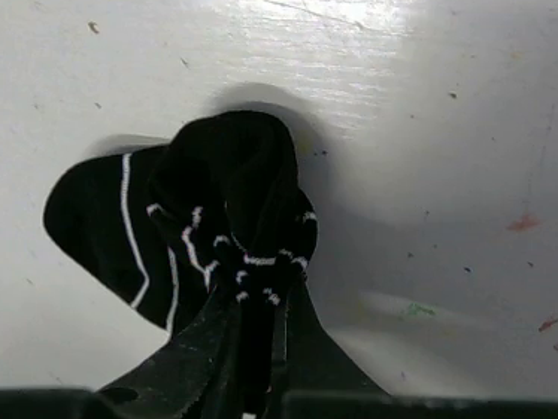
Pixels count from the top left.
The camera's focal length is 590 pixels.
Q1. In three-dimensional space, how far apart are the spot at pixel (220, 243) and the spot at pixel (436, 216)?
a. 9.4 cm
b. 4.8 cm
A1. b

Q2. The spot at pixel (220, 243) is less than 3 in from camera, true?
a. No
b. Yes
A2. a

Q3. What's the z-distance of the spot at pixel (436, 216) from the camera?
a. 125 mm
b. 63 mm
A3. a

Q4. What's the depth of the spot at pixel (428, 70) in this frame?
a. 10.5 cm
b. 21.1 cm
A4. a

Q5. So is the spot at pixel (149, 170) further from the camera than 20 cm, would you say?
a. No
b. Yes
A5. a

